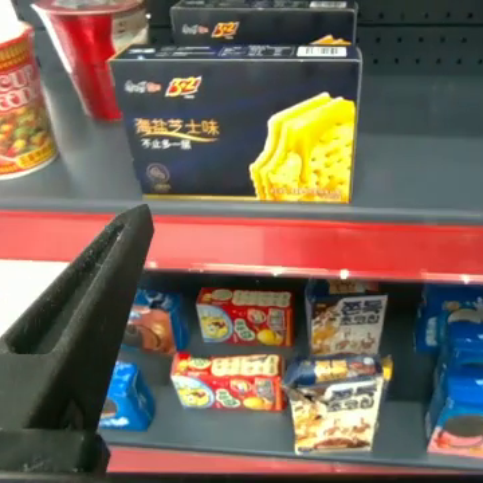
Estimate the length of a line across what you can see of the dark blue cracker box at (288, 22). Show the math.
True span ≈ 17.4 cm
Edge pixels: (172, 22), (356, 22)
Span in pixels = 356 - 172 = 184 px
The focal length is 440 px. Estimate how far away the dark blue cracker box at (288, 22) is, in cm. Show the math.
Distance = focal length · true span / span in pixels = 440 · 17.4 / 184 = 41.6 cm
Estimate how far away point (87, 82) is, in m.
0.453
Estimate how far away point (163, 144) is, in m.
0.338
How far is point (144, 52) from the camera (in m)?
0.309
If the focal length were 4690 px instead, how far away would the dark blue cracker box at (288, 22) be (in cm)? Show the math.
Distance = focal length · true span / span in pixels = 4690 · 17.4 / 184 = 443.5 cm
